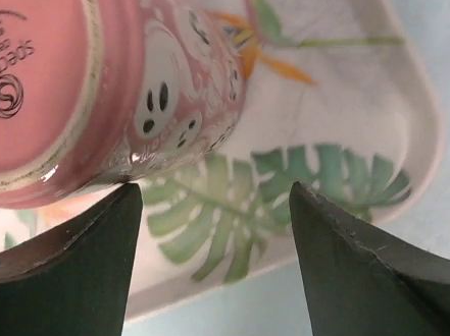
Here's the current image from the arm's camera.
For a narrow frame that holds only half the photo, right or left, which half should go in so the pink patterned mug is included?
left

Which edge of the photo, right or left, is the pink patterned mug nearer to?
left

